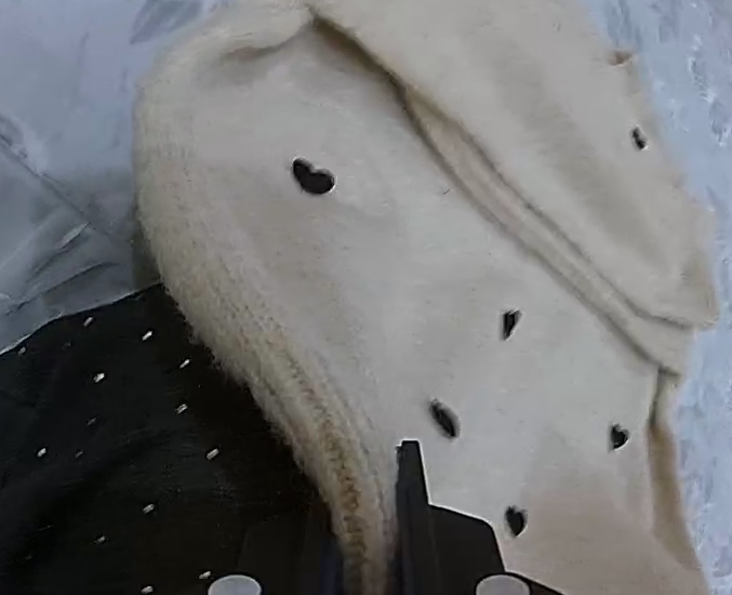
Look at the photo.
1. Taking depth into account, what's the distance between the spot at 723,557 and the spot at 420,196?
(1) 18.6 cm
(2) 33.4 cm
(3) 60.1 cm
(3) 60.1 cm
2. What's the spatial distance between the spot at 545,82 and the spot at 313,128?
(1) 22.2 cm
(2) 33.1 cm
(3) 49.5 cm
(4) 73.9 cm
(1) 22.2 cm
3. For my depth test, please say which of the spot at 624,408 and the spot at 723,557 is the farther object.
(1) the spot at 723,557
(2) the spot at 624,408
(1) the spot at 723,557
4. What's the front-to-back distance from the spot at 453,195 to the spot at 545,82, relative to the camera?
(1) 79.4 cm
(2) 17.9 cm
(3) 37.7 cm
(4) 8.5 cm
(4) 8.5 cm
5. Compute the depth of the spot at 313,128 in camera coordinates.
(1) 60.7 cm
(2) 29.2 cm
(2) 29.2 cm
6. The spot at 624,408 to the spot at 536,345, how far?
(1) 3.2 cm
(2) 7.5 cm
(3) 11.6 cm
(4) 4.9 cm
(3) 11.6 cm
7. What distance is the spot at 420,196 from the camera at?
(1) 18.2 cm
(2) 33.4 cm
(2) 33.4 cm
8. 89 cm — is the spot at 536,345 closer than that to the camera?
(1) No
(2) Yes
(2) Yes
